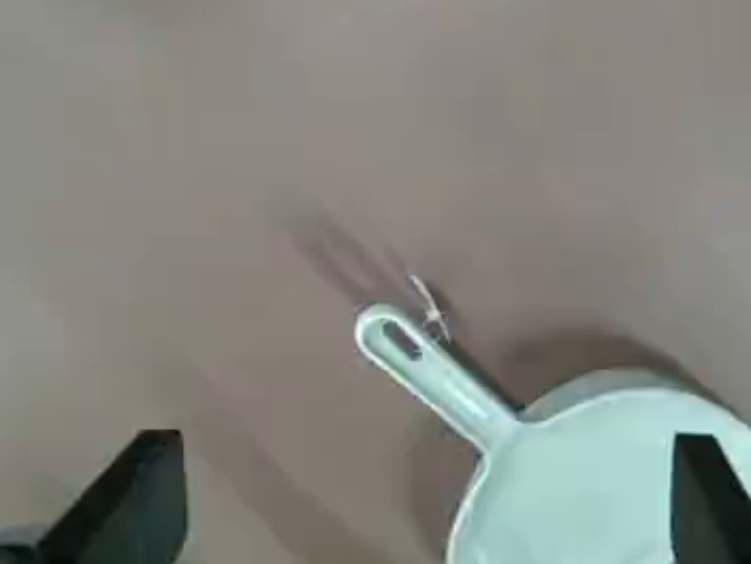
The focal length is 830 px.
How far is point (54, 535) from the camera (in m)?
0.110
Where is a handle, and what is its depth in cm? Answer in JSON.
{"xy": [395, 345], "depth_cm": 54.8}
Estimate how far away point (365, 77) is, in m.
0.545
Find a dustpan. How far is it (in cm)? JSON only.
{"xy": [562, 522], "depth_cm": 57.3}
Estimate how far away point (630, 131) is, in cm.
54.9
